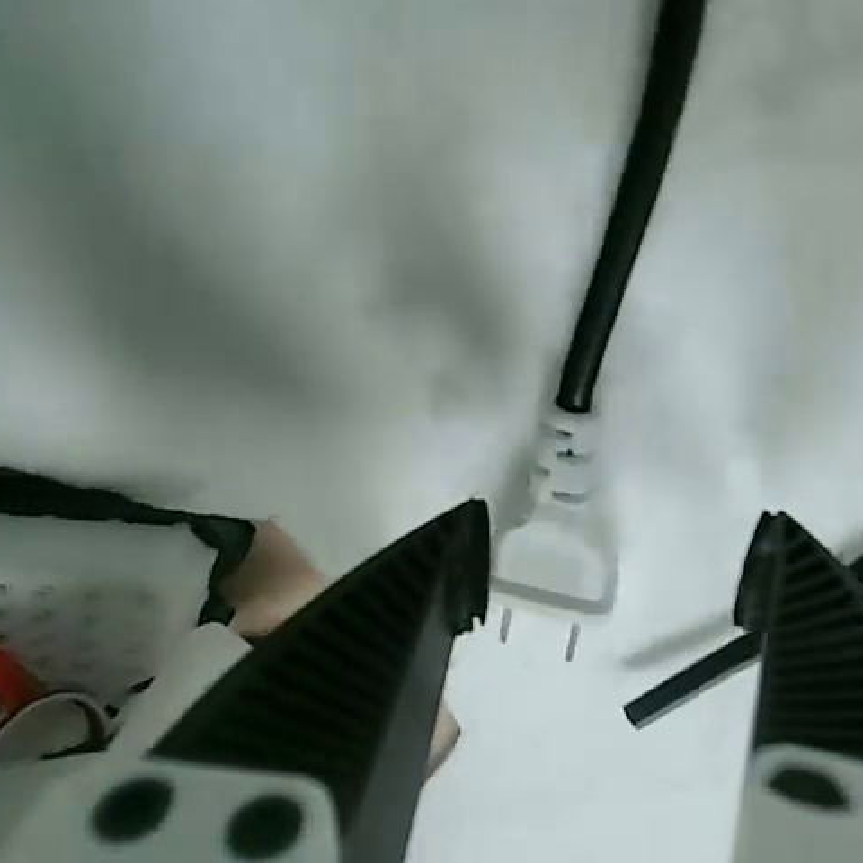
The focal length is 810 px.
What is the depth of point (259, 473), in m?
0.17
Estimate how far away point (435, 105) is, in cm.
11.8
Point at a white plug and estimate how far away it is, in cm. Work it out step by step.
Position in the image: (556, 561)
Endpoints: (509, 527), (614, 541)
Span in pixels = √((614 - 509)² + (541 - 527)²) = 106 px
Actual span ≈ 2.1 cm
Distance = focal length · actual span / span in pixels = 810 · 2.1 / 106 = 16.0 cm
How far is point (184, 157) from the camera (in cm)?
13.0
